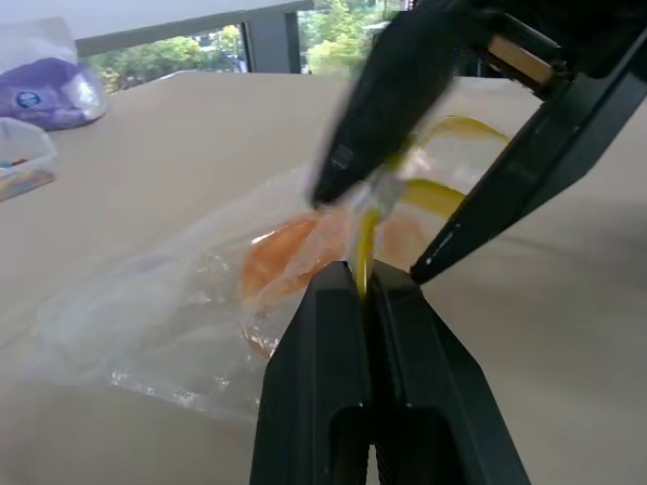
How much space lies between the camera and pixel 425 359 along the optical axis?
64 mm

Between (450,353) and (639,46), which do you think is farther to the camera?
(639,46)

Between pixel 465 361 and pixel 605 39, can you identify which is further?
pixel 605 39

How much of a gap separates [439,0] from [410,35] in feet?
0.038

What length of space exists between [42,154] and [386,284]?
407 millimetres

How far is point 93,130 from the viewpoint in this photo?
20.88 inches

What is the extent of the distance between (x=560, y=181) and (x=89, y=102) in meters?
0.542

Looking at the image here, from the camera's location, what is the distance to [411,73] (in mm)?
98

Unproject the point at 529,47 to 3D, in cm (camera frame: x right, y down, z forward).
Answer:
(5.0, -4.8, 10.5)

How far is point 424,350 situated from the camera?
6.5cm

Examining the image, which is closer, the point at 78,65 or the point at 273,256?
the point at 273,256

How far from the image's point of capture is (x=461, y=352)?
0.218ft

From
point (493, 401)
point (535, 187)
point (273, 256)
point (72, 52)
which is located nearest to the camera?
point (493, 401)

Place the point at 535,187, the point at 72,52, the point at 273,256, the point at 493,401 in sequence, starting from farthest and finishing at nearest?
the point at 72,52
the point at 273,256
the point at 535,187
the point at 493,401

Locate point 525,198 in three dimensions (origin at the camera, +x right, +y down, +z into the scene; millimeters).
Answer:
(43, -10, 93)

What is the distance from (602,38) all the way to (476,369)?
0.082 metres

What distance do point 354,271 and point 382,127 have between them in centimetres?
3.7

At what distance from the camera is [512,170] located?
0.094 metres

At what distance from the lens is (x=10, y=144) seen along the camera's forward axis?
0.392 m

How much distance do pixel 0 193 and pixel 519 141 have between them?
40.5 cm

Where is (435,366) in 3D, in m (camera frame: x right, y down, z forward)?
(0.016, 0.018, 0.064)

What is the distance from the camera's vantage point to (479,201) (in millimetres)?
97

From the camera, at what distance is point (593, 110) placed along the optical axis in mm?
89
